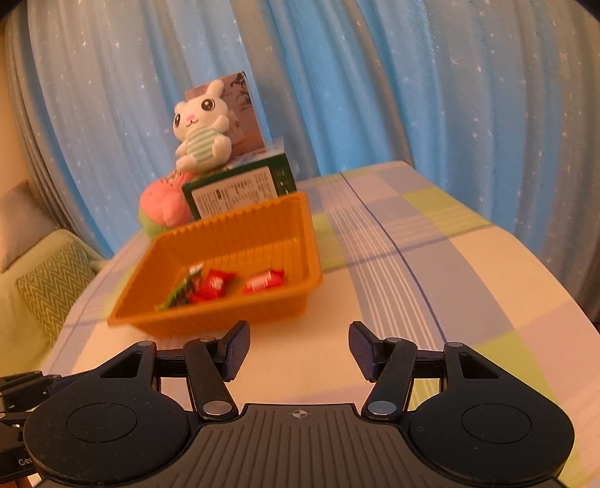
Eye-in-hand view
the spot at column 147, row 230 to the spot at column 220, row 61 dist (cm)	54.1
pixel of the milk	can't see any milk
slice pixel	not visible
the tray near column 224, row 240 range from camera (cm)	44.7
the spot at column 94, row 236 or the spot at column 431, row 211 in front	spot at column 431, row 211
